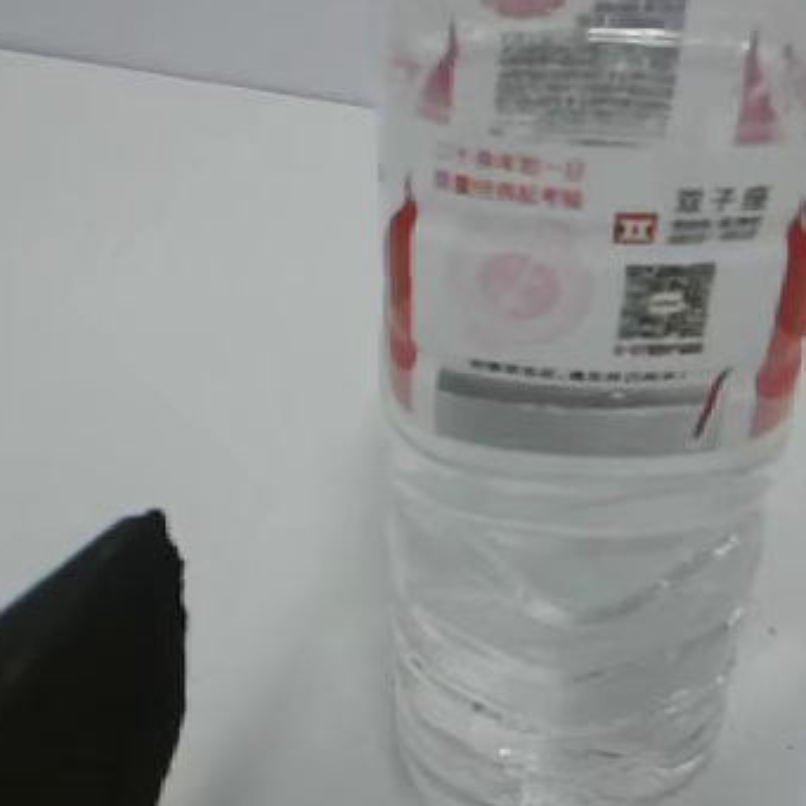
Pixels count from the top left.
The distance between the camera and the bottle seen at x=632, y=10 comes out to 0.423m.
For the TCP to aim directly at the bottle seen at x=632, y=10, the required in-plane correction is 0.052m right and 0.010m up.
